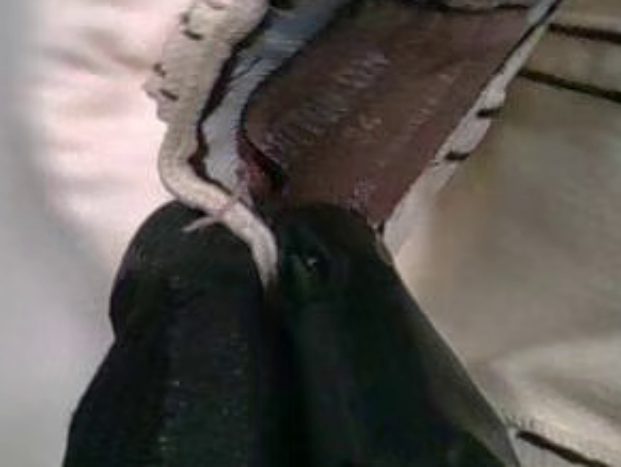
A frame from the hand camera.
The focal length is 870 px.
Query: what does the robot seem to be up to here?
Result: it seems to be grabbing and handling a piece of cloth, maybe a garment.
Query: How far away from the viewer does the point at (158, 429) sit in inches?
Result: 2.4
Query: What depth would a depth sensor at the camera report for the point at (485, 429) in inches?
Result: 2.5
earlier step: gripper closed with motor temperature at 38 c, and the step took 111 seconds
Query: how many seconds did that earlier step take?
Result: 111 seconds
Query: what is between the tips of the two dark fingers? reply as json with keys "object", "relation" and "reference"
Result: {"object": "whitish fabric edge", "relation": "between", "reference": "two dark finger tips"}
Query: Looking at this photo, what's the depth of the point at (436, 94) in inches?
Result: 3.8
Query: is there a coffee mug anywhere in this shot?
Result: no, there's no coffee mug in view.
